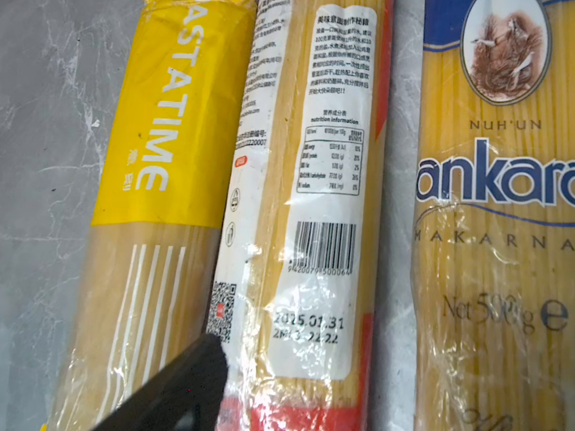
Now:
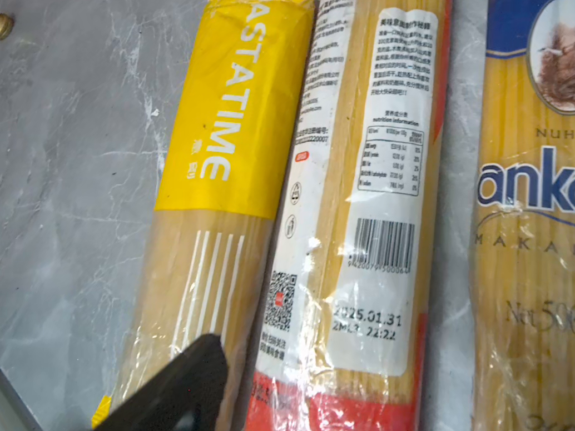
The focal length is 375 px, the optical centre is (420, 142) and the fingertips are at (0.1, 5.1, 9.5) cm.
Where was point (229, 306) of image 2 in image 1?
[170, 320]
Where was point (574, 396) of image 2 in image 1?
[509, 387]
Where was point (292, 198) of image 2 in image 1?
[231, 204]
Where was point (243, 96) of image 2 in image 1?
[181, 102]
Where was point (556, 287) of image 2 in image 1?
[491, 279]
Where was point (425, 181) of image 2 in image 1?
[366, 180]
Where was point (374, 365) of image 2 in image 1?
[317, 371]
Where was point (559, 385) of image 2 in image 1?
[495, 376]
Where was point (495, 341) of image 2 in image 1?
[433, 337]
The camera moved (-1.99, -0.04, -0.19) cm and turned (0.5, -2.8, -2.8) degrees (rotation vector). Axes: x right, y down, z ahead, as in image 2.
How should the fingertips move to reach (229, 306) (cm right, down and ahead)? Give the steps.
Match in image 1: (170, 320)
Lens distortion: small
With the camera's turn undone = (170, 320) rotated by (-0.5, 2.8, 2.8) degrees = (187, 307)
Disparity in x = 187 - 229 = -42 px
Pixels from centre = 187 - 420 = -233 px
Depth = (focal length * move right - pixels from centre * move ahead) / disparity = (375 * (-1.99) - (-233) * (-0.19)) / (-42) = (-746.25 - 44.27) / (-42) = -790.52 / (-42) = 18.8 cm
Right of the camera ~ -9.6 cm
Down from the camera ~ 7.7 cm
From the fingertips = (right, down, depth) - fingertips = (-9.6, 7.7, 18.8) - (0.1, 5.1, 9.5) = (-9.7, 2.6, 9.3) cm
Between the fingers? no
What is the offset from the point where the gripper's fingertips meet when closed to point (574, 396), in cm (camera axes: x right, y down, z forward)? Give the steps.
Match in image 1: (509, 387)
Lens distortion: small
With the camera's turn undone = (509, 387) rotated by (-0.5, 2.8, 2.8) degrees = (517, 399)
Disparity in x = 517 - 574 = -57 px
Pixels from centre = 517 - 420 = 97 px
Depth = (focal length * move right - pixels from centre * move ahead) / disparity = (375 * (-1.99) - 97 * (-0.19)) / (-57) = (-746.25 - (-18.43)) / (-57) = -727.82 / (-57) = 12.8 cm
Right of the camera ~ 5.3 cm
Down from the camera ~ 8.1 cm
From the fingertips = (right, down, depth) - fingertips = (5.3, 8.1, 12.8) - (0.1, 5.1, 9.5) = (5.2, 3.0, 3.3) cm
Between the fingers? no
